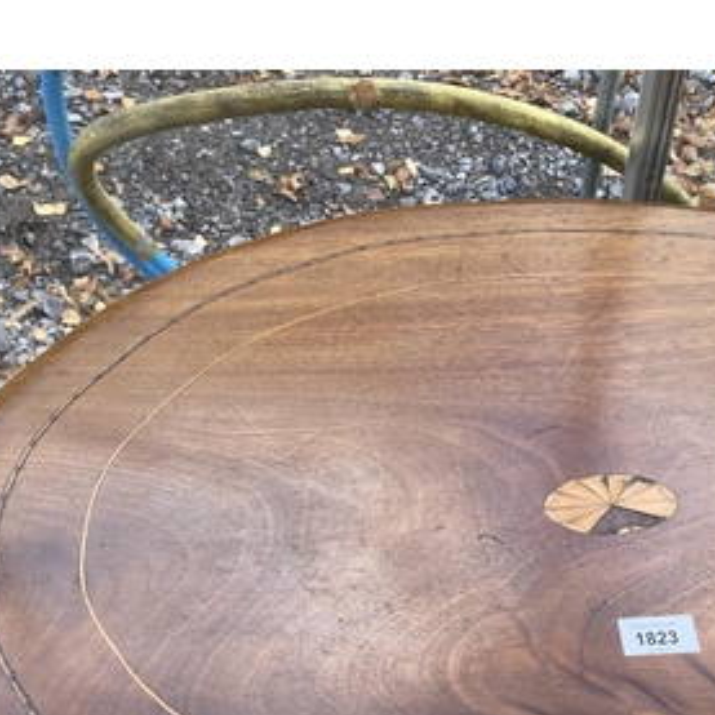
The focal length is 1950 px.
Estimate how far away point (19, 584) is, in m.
1.30
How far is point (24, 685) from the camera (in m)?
1.26
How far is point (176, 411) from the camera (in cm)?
139.9
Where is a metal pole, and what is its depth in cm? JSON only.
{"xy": [651, 135], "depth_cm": 179.3}
